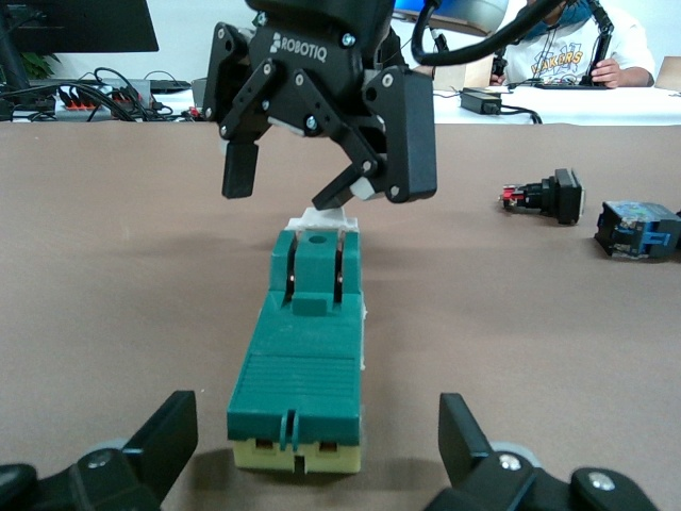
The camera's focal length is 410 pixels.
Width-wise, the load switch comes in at 43 millimetres.
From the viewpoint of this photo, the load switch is 149 millimetres away.
